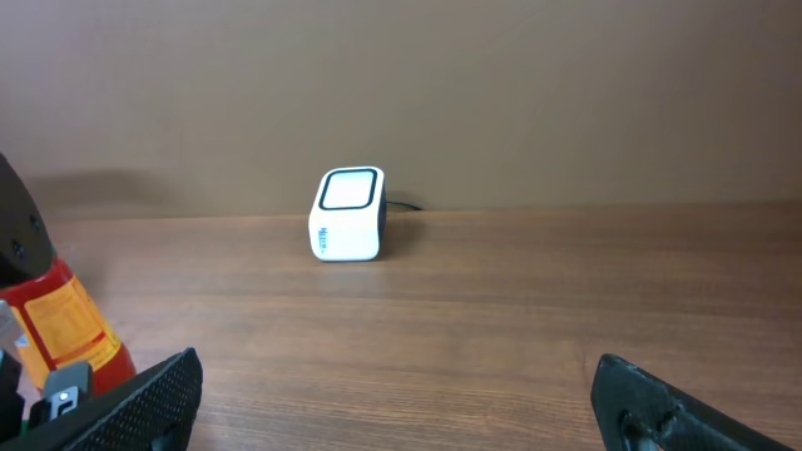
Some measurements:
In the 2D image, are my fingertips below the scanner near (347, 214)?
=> yes
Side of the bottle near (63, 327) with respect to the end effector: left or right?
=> left
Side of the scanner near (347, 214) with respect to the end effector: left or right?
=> left
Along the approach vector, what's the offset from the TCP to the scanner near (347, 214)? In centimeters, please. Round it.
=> 40
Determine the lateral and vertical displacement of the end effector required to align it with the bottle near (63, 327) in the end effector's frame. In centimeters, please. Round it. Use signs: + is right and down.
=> [-24, 12]
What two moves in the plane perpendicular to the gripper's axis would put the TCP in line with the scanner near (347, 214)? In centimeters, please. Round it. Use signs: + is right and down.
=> [-6, 13]
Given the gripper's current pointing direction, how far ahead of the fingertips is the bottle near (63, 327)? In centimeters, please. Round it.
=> 16
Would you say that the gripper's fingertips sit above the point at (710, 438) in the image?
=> yes
